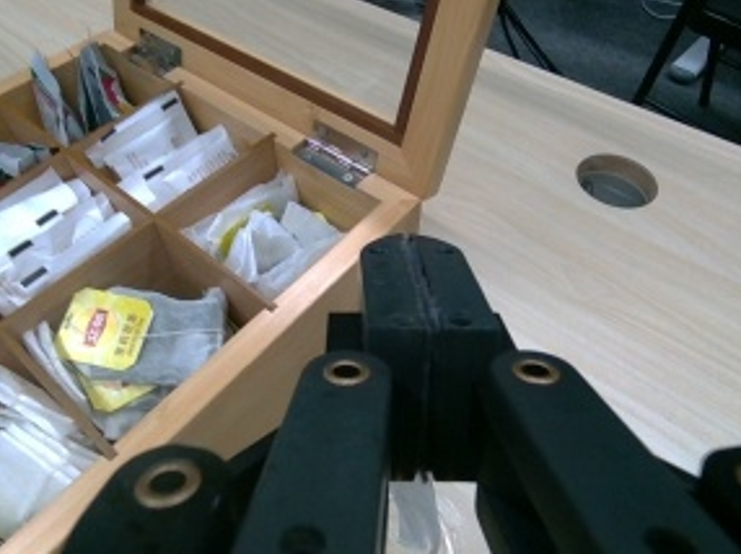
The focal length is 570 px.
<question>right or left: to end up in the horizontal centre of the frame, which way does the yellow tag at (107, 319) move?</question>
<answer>right</answer>
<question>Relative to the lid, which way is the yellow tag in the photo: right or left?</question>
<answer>left</answer>
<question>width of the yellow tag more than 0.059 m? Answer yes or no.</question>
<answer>no</answer>
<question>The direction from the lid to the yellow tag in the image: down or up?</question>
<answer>down</answer>
